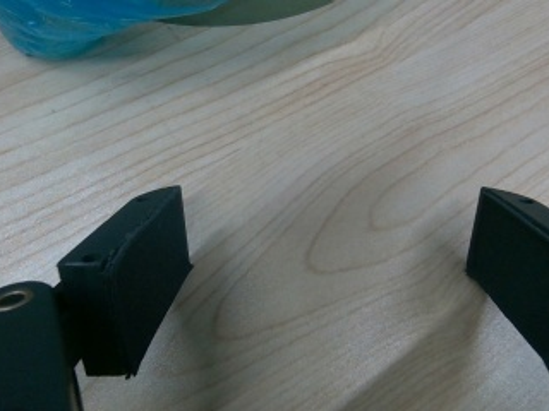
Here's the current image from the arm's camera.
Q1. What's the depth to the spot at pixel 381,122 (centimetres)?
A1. Around 12.2 cm.

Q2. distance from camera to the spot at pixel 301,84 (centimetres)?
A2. The depth is 13.1 cm.

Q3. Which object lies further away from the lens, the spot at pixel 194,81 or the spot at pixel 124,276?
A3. The spot at pixel 194,81, I'd say.

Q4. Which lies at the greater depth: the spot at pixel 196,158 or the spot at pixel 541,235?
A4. The farther one is the spot at pixel 196,158.

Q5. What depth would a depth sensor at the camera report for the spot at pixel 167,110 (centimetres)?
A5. About 12.9 cm from the camera.

